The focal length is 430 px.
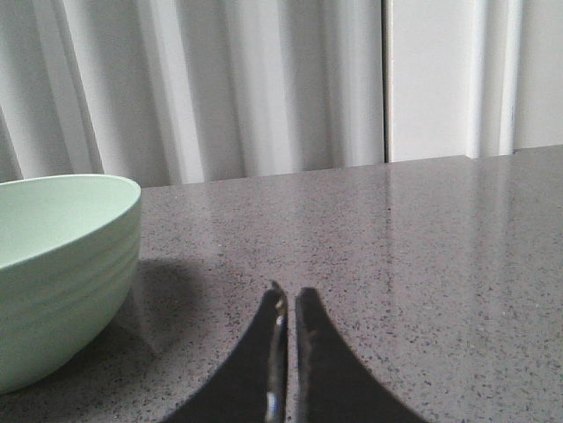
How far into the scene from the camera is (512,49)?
2.003 feet

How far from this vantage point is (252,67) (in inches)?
25.29

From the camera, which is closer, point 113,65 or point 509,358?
point 509,358

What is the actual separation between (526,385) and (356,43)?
0.503m

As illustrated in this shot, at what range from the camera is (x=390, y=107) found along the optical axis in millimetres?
644

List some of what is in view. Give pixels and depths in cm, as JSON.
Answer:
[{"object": "white panel", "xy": [431, 79], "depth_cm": 62.5}, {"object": "bowl", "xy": [62, 265], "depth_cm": 22.0}]

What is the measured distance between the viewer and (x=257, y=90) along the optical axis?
0.653m

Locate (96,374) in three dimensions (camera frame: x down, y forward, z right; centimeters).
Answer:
(10.7, 27.0, -11.7)

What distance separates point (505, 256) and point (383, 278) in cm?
10.7

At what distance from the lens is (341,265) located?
0.375 metres

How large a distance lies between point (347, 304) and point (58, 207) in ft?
0.809

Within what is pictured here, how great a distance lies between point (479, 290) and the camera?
0.319 meters

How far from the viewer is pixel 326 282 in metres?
0.350

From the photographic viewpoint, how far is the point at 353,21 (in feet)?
1.993

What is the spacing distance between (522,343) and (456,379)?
55mm

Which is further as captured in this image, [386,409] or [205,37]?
[205,37]

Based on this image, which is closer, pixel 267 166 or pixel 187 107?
pixel 187 107

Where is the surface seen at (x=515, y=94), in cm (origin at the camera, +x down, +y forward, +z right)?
(-15.6, 63.3, 33.7)
